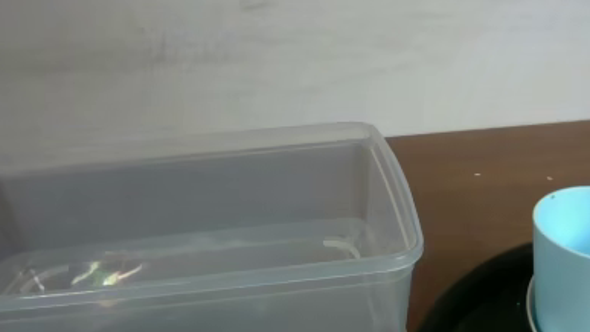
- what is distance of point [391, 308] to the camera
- 9.8 inches
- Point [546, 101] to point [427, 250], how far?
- 12.8 inches
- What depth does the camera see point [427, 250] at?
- 16.0 inches
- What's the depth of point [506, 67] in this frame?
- 23.1 inches
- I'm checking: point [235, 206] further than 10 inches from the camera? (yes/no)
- Yes
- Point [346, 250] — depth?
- 16.0 inches
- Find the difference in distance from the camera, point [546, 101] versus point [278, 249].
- 7.3 inches
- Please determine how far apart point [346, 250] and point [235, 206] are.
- 4.0 inches
